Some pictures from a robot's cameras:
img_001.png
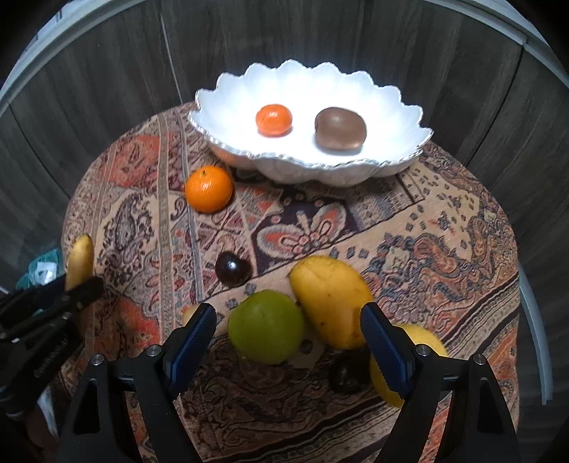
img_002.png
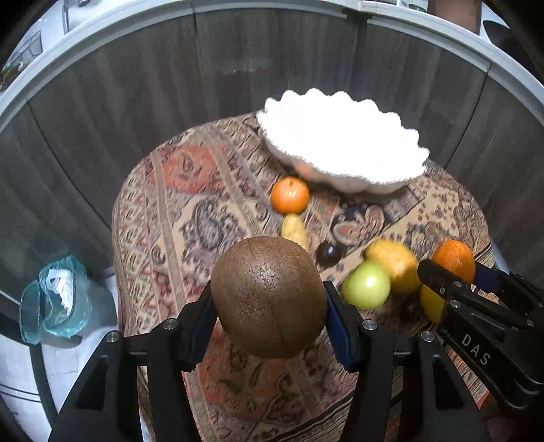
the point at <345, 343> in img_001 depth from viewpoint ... 12.8 centimeters
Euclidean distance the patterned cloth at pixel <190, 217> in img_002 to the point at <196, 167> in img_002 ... 10.5 centimeters
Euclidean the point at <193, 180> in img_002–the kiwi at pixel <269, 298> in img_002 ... 26.8 centimeters
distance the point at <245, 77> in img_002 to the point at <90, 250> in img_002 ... 71.8 centimeters
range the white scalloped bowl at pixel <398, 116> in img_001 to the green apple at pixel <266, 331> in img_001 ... 29.9 centimeters
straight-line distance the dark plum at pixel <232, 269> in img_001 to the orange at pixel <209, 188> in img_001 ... 7.8 centimeters
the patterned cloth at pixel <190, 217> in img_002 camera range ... 25.9 centimeters
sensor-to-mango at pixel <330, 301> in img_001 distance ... 13.5 centimeters
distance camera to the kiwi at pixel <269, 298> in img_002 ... 8.2 centimeters
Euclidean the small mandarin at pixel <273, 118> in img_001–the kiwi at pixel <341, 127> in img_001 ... 8.3 centimeters
